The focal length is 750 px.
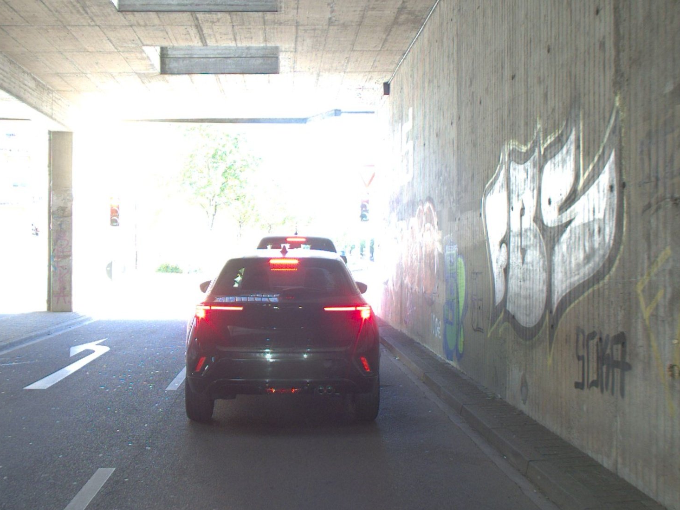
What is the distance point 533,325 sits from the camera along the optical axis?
682cm

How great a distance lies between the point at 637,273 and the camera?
484 centimetres

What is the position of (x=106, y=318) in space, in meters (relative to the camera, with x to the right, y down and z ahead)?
(-5.36, 1.40, 17.12)

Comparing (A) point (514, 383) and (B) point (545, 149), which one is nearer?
(B) point (545, 149)

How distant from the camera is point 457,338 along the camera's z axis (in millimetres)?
9715

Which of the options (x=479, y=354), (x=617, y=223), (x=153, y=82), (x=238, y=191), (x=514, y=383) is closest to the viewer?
(x=617, y=223)

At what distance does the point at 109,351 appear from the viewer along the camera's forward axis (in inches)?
453

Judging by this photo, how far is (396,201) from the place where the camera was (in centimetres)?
1491

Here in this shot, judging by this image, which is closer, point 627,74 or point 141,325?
point 627,74

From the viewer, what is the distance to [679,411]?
4.34 meters

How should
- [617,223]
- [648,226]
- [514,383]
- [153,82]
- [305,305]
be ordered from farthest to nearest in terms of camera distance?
1. [153,82]
2. [514,383]
3. [305,305]
4. [617,223]
5. [648,226]

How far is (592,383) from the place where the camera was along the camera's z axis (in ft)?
17.8

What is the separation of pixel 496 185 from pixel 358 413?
2950 mm

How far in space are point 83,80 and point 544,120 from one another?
1105 cm

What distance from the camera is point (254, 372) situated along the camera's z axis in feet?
19.8

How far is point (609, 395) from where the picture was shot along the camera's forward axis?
5.24m

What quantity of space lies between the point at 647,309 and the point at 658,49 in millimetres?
1511

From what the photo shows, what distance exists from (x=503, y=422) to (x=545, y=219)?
5.68 ft

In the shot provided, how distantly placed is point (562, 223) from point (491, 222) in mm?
2008

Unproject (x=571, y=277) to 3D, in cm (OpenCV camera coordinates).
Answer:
(181, 17, 592)

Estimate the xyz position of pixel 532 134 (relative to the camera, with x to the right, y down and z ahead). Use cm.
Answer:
(175, -105, 686)

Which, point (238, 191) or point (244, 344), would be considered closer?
point (244, 344)

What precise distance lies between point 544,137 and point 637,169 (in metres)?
1.75
